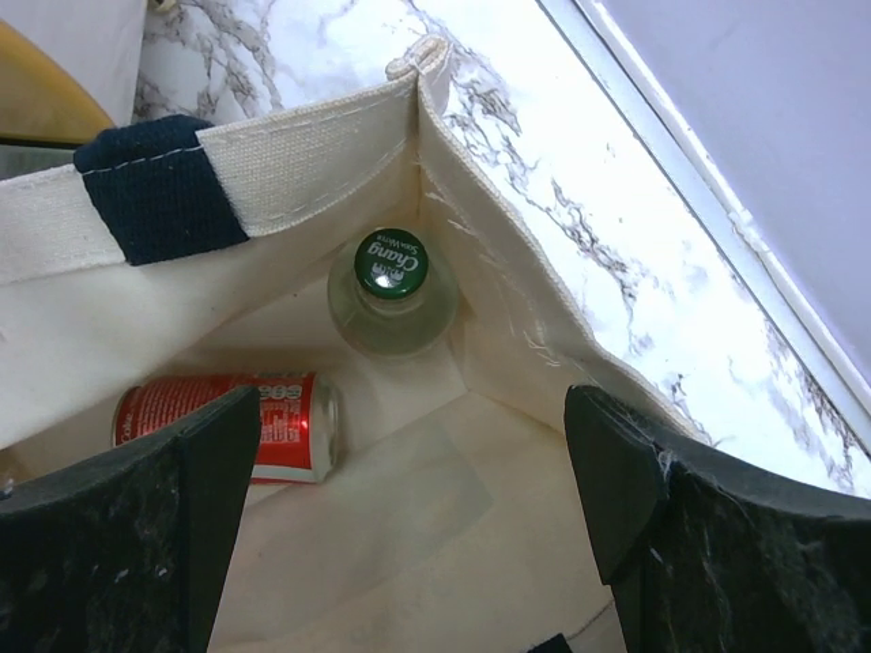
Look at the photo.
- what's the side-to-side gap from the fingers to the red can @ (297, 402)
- 3 inches left
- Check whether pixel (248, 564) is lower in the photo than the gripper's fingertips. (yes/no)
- yes
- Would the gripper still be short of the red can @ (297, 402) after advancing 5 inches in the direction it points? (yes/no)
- no
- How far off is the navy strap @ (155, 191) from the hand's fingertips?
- 3 inches
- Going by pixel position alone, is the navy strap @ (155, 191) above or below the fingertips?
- above
